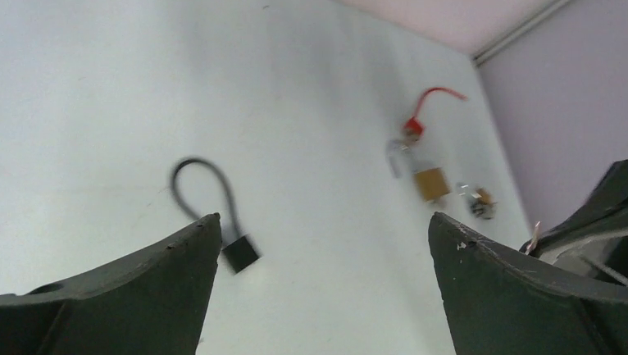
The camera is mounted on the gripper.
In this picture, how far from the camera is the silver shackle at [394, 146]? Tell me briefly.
Roughly 60.6 cm.
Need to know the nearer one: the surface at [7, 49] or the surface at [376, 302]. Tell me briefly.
The surface at [7, 49].
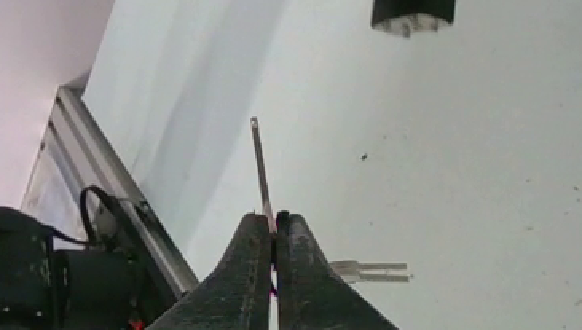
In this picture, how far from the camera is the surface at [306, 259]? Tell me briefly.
Roughly 11.3 cm.
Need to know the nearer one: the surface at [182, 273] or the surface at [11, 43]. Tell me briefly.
The surface at [182, 273].
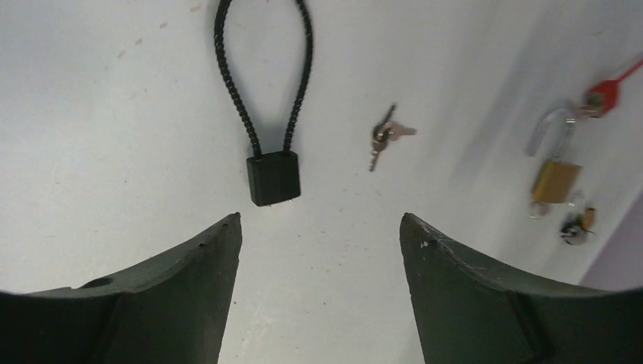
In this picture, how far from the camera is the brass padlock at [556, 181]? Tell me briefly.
Roughly 38.9 cm.
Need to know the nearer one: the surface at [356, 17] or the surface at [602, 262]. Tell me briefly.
The surface at [356, 17].
